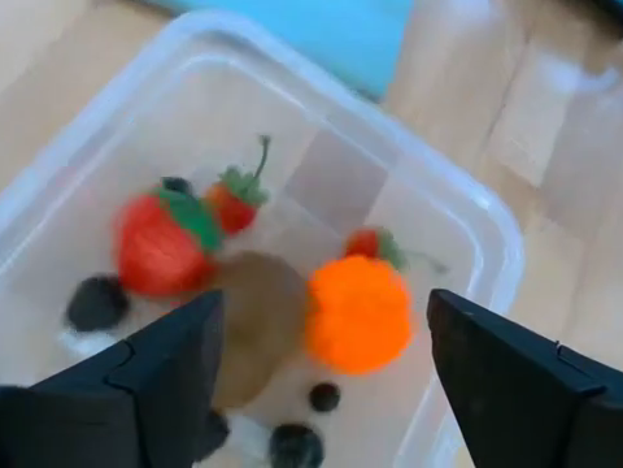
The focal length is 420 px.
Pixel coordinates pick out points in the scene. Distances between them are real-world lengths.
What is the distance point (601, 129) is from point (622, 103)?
0.037 m

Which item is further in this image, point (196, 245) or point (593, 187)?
point (593, 187)

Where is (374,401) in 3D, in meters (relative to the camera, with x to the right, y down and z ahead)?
(0.034, 0.090, 0.228)

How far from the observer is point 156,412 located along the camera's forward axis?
62 mm

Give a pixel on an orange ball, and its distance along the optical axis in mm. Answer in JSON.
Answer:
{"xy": [358, 312], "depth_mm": 186}

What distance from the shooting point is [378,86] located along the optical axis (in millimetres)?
271

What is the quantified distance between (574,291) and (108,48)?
1.079ft

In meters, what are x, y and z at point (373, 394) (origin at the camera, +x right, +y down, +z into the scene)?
(0.033, 0.087, 0.230)

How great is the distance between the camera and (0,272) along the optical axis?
198 millimetres

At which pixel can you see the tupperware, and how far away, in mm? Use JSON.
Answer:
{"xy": [480, 221], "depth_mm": 277}

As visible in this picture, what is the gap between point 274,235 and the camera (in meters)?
0.241

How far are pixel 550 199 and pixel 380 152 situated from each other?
12.1 centimetres

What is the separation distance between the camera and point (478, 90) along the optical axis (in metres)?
0.301

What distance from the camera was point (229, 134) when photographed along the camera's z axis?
0.252m

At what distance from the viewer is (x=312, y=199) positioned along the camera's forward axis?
25.5 cm

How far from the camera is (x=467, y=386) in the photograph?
3.32 inches

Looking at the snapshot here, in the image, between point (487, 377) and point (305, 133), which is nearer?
point (487, 377)

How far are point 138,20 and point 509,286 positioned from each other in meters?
0.281
